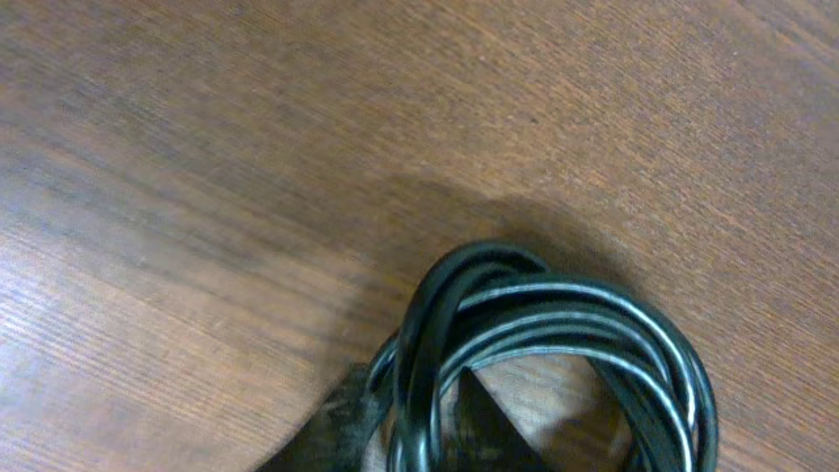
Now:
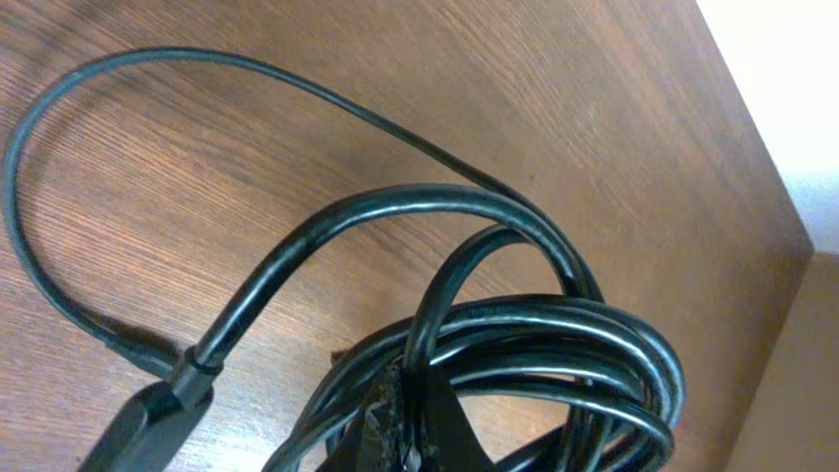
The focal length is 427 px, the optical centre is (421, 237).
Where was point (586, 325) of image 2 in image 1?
moved
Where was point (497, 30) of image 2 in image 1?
out of view
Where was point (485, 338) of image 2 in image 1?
moved
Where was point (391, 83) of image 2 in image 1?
[678, 184]
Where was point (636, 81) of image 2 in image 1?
out of view
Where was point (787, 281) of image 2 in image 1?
out of view
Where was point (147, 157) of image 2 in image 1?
[251, 379]
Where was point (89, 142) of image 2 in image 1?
[164, 362]
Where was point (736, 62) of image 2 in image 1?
out of view
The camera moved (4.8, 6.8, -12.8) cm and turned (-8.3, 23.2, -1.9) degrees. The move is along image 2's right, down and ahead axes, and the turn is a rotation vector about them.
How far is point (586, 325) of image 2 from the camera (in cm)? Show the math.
Same point in image 1: it moved, so can't triangulate
Depth ≈ 9.5 cm
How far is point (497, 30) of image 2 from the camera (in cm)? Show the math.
Same point in image 1: out of view, so can't triangulate
Depth ≈ 34.2 cm
